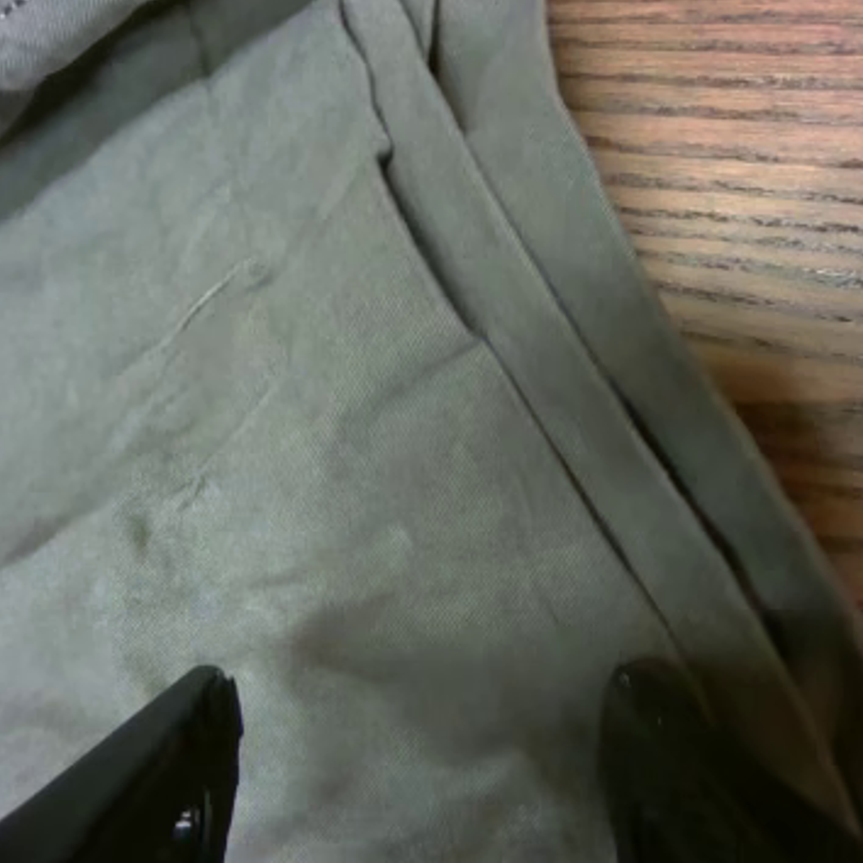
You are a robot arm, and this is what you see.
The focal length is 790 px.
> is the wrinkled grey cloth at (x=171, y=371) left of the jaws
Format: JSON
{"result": true}
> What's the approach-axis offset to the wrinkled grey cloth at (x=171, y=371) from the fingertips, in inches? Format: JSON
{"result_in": 2.3}
